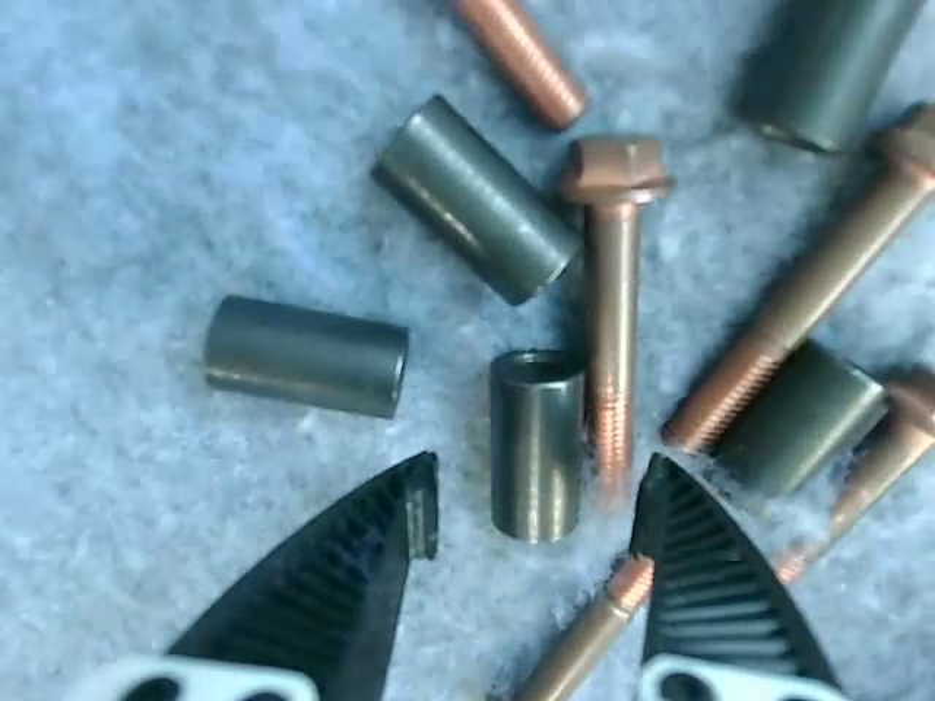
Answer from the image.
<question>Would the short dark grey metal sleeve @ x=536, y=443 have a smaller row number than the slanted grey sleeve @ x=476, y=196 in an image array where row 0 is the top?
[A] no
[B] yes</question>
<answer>A</answer>
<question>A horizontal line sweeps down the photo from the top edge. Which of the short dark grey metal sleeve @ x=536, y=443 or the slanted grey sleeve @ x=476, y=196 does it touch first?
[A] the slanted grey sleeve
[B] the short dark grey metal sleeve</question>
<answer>A</answer>
